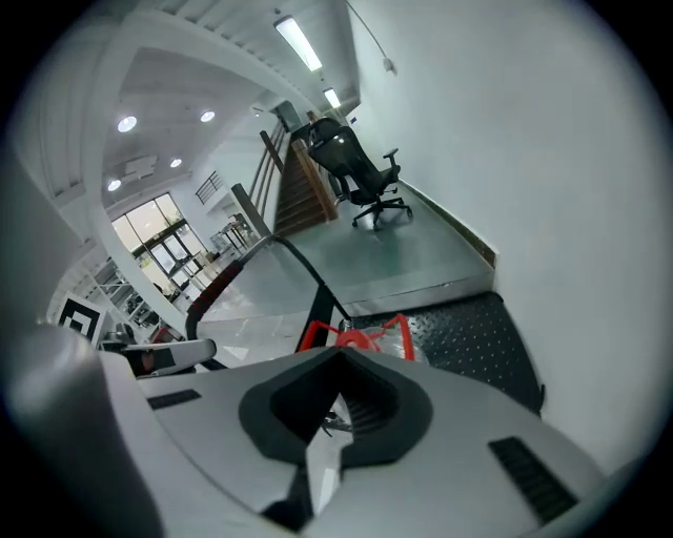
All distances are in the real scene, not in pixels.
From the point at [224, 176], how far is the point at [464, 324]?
141.1 inches
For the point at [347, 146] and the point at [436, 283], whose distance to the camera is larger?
the point at [347, 146]
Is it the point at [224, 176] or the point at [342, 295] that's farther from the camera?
the point at [224, 176]
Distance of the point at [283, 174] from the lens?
147.3 inches
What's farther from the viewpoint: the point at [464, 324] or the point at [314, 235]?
the point at [314, 235]
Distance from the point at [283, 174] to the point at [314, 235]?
112.8 inches
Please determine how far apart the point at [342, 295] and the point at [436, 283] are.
21.2 inches
